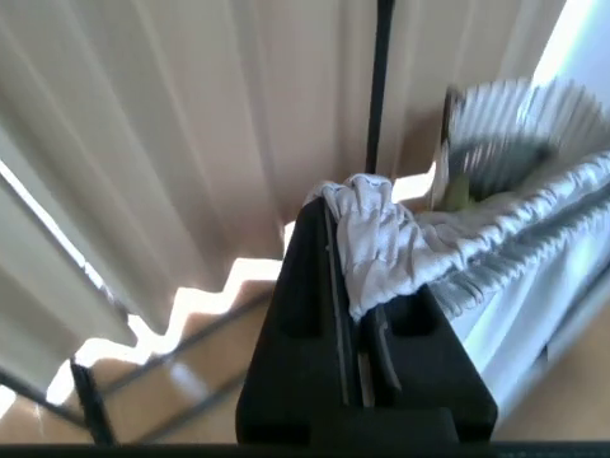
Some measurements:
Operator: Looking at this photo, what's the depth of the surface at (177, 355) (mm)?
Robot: Around 1055 mm.
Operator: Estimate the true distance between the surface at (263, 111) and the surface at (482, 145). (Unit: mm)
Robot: Around 571 mm.
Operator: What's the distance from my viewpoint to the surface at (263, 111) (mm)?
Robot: Around 827 mm.
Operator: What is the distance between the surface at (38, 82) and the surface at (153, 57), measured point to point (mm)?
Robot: Around 163 mm.
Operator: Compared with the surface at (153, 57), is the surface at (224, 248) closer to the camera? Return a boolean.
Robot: False
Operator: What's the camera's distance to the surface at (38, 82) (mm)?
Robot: Around 598 mm.
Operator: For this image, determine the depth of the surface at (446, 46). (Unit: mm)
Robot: Around 978 mm.
